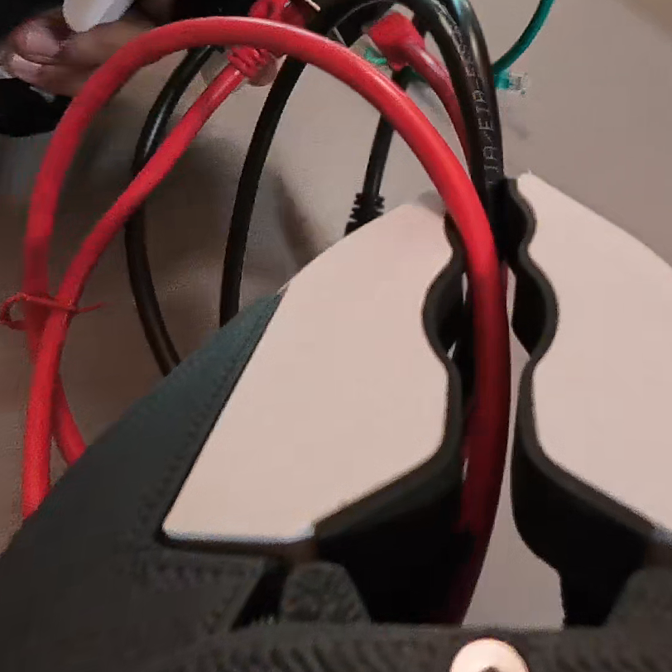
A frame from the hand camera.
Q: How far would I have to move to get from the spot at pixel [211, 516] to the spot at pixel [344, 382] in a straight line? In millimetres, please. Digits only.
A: 21
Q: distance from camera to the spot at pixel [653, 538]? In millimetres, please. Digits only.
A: 64
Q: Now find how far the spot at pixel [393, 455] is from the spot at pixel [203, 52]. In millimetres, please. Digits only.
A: 165
